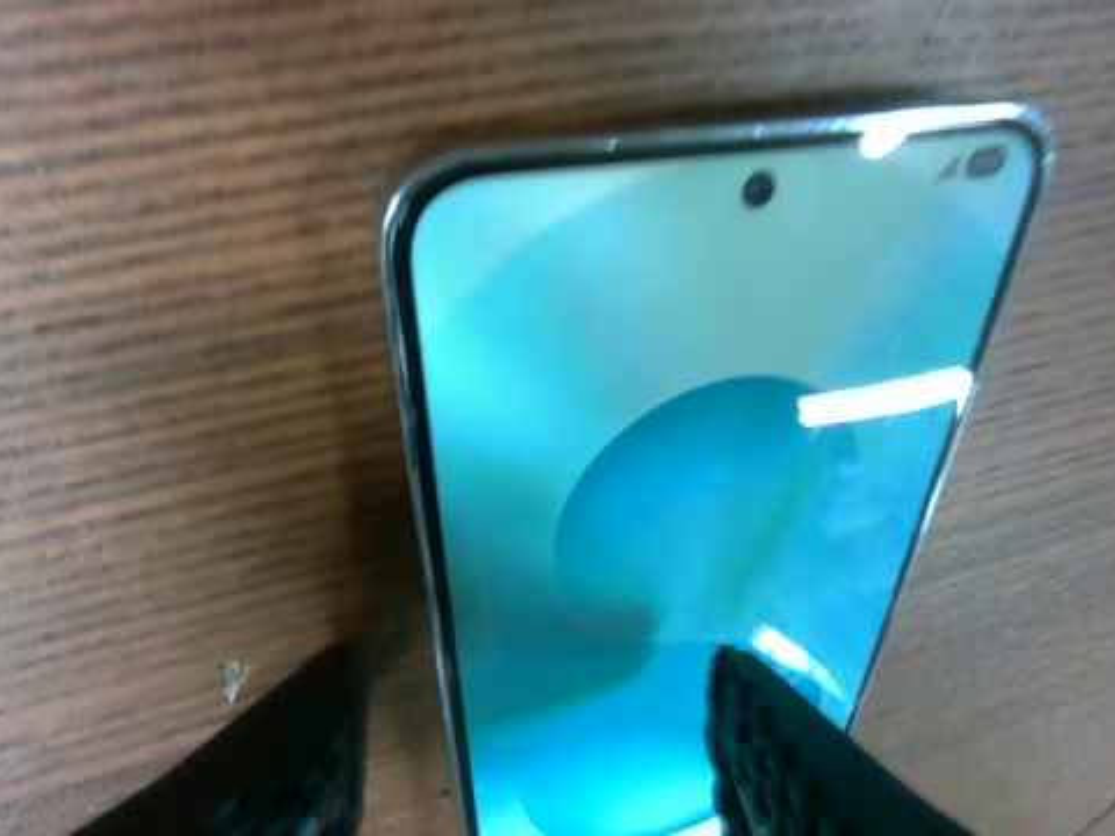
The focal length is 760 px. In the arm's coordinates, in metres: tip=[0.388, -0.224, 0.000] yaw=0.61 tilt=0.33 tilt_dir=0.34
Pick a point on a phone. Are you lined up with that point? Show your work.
Phone: at (695, 300)
Where the gripper would land: (524, 641)
Offset right in the picture ≈ 0.020 m
Offset up in the picture ≈ 0.047 m
Picture right, in the arm's axes = (cos(yaw), sin(yaw)) = (cos(0.61), sin(0.61)) = (0.820, 0.573)
Picture up, in the arm's axes = (-sin(yaw), cos(yaw)) = (-0.573, 0.820)
Move = offset right × picture right + offset up × picture up = 0.020 × (0.820, 0.573) + 0.047 × (-0.573, 0.820) = (-0.011, 0.050) m
New position = tip + move = (0.388, -0.224) + (-0.011, 0.050) = (0.377, -0.174) m
Distance to move = √((-0.011)² + 0.050²) = 0.051 m
Lined up (within 0.02 m)? 0.051 ≥ 0.02, so no
